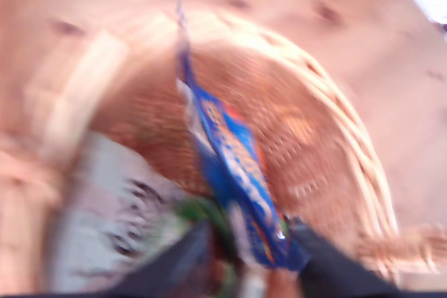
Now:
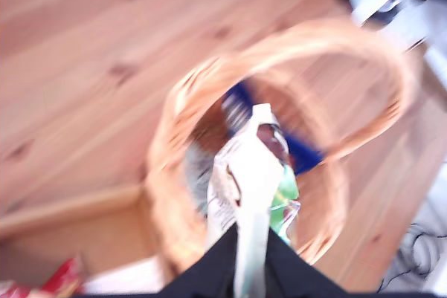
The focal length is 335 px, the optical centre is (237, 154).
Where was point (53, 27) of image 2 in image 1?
out of view
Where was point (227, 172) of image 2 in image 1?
moved
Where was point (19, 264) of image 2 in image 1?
out of view
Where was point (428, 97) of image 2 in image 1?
out of view
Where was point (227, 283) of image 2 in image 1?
on the gripper
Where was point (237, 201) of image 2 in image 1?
moved
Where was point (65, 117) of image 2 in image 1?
out of view
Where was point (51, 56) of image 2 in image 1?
out of view
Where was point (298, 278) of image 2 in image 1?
on the gripper
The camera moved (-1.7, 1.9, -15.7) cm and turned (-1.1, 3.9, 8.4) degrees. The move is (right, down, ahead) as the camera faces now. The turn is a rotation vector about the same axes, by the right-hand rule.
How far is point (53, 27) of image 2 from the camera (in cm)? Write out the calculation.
Match in image 1: out of view, so can't triangulate
Depth ≈ 41.2 cm
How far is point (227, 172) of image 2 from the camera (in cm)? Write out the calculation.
Match in image 1: it moved, so can't triangulate
Depth ≈ 12.9 cm
